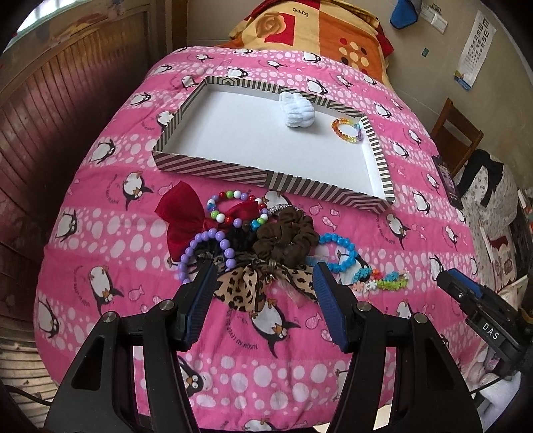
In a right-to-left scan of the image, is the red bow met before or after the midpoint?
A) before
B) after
B
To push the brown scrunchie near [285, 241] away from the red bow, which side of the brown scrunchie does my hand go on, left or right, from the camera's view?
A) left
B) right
A
